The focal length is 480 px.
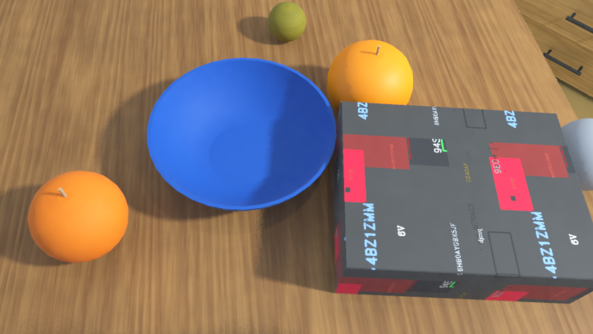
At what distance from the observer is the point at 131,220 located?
1.367 feet

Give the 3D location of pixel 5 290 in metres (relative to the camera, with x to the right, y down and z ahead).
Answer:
(-0.232, 0.098, 0.379)

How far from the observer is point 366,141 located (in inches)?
15.81

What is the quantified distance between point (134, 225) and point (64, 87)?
7.24 inches

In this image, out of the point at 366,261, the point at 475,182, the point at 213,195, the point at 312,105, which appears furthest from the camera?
the point at 312,105

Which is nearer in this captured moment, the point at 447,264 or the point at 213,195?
the point at 447,264

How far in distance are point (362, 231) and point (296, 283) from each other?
0.08 metres

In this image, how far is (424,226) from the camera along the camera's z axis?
0.36 metres

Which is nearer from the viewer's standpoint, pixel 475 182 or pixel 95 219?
pixel 95 219

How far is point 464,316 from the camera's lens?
387mm

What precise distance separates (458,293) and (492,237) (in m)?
0.06

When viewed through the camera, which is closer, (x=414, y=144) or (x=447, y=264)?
(x=447, y=264)

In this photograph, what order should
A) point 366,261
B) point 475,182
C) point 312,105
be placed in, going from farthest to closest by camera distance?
point 312,105, point 475,182, point 366,261

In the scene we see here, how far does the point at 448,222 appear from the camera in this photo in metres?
0.36

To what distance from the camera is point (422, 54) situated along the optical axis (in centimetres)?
54.5

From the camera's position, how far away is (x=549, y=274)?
0.35 metres

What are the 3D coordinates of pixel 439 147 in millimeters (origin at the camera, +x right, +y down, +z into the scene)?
(121, -17, 402)

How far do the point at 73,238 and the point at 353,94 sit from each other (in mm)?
260

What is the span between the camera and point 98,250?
36.3cm

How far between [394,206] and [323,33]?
267 mm

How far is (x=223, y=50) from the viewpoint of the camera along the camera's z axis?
0.53 meters

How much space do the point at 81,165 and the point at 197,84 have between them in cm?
13.2

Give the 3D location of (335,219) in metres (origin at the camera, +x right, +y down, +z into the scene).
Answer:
(0.034, 0.047, 0.420)
